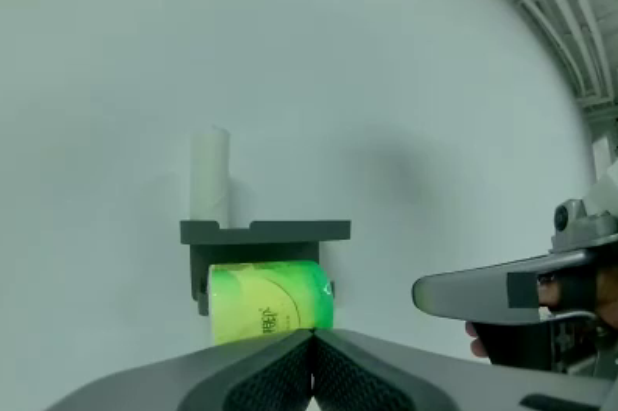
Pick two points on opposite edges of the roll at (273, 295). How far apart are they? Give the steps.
Real size ≈ 10.7 cm
Edges: (209, 305), (331, 288)
Size in pixels = √((331 - 209)² + (305 - 288)²) = 123 px
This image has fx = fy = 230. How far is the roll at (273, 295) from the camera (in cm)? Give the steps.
Distance from the camera = focal length · real size / size in pixels = 230 · 10.7 / 123 = 20.0 cm
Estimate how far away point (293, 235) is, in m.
0.22
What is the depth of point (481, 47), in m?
0.59
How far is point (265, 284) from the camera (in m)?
0.20
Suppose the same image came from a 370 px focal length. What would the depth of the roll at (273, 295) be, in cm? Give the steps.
Distance from the camera = focal length · real size / size in pixels = 370 · 10.7 / 123 = 32.2 cm
